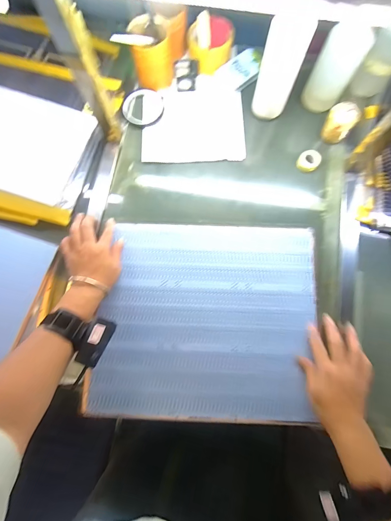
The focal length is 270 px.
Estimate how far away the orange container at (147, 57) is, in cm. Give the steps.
Edges: (144, 14), (158, 90)
Physical size ≈ 16.3 cm
Apparent size = sqrt((158 - 144)^2 + (90 - 14)^2) = 77 px
Distance from the camera = focal length * physical size / apparent size = 270 * 16.3 / 77 = 57.2 cm
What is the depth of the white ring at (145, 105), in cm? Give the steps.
Edges: (121, 108), (164, 108)
Physical size ≈ 9.3 cm
Apparent size = 164 - 121 = 43 px
Distance from the camera = focal length * physical size / apparent size = 270 * 9.3 / 43 = 58.4 cm
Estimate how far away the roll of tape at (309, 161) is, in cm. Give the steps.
Edges: (296, 161), (321, 161)
Physical size ≈ 5.2 cm
Apparent size = 321 - 296 = 25 px
Distance from the camera = focal length * physical size / apparent size = 270 * 5.2 / 25 = 56.2 cm
